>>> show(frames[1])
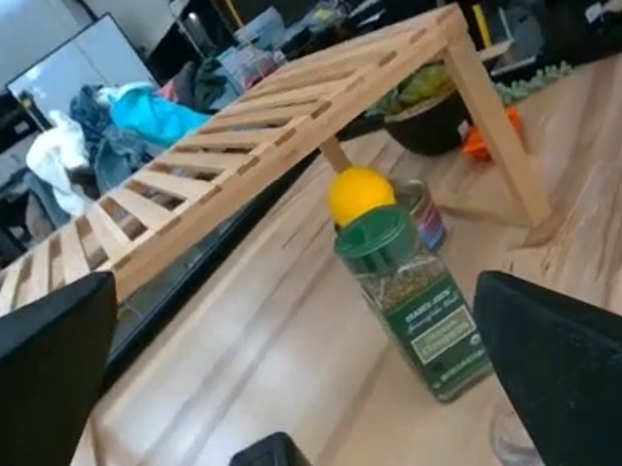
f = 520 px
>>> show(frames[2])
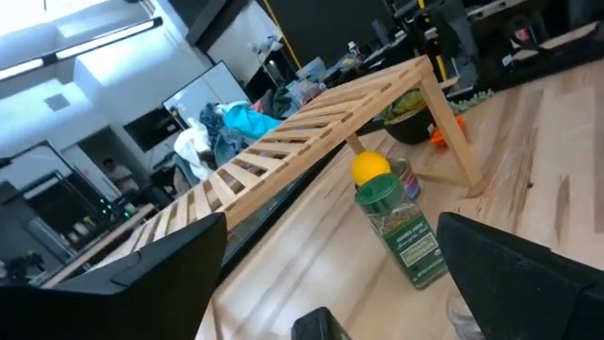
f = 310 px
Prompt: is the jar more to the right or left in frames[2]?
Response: right

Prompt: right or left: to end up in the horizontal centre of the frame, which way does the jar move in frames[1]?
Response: left

